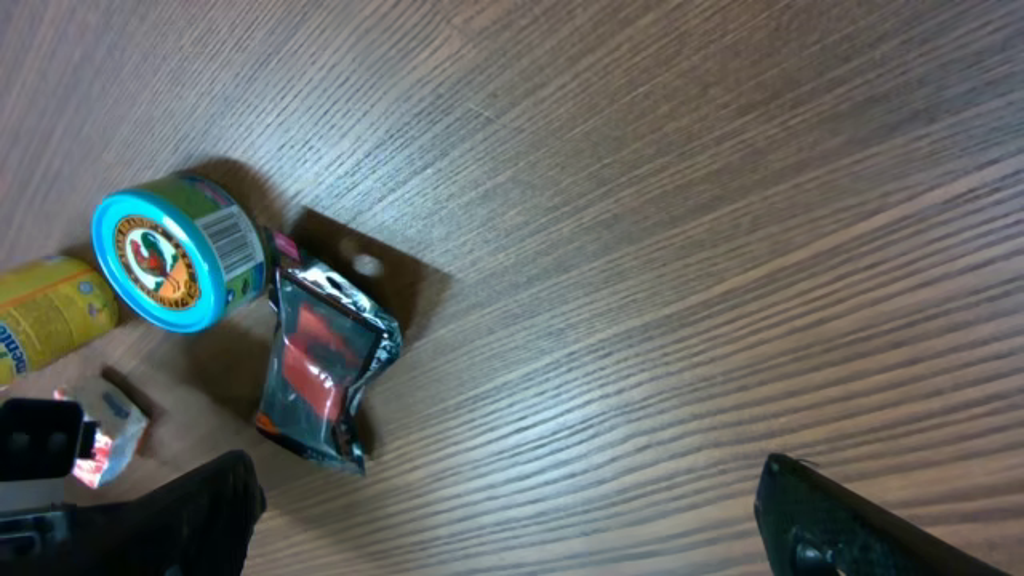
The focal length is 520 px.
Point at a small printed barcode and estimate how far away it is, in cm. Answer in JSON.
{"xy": [226, 226], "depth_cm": 23.6}
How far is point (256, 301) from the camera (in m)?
0.278
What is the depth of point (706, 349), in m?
0.207
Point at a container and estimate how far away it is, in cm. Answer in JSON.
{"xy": [176, 239], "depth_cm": 22.6}
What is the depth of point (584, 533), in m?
0.275
